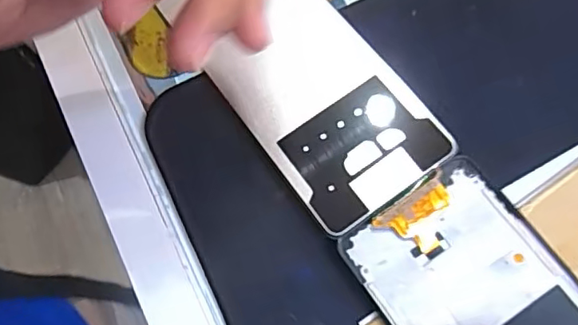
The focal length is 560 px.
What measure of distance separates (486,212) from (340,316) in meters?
0.079

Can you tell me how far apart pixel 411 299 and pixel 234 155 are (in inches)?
4.06

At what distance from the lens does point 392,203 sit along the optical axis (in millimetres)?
253

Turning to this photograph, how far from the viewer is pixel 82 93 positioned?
0.282 m

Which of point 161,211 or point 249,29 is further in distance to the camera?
point 161,211

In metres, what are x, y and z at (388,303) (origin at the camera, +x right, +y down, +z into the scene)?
(0.042, 0.060, 0.245)

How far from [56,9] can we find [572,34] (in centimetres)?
24.2

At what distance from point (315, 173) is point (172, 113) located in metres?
0.080

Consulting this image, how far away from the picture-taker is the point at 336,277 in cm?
25.6

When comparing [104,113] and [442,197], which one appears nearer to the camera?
[442,197]

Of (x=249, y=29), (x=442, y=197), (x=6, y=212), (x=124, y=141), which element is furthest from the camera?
(x=6, y=212)

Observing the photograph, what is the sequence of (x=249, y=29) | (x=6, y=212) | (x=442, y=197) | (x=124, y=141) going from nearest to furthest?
(x=249, y=29)
(x=442, y=197)
(x=124, y=141)
(x=6, y=212)

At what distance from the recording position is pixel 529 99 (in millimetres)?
277

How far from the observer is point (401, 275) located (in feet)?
0.815

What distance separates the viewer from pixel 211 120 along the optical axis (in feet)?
0.905

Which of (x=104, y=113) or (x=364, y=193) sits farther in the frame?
(x=104, y=113)

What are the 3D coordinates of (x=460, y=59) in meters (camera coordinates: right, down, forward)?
(0.085, -0.052, 0.283)

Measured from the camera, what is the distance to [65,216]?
1354mm

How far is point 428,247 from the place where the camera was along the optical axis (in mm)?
250

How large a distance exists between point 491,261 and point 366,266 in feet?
0.174

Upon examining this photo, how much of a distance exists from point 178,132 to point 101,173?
0.043m

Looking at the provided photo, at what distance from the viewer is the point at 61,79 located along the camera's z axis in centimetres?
28.4

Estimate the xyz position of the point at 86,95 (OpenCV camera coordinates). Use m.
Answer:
(-0.105, -0.035, 0.282)
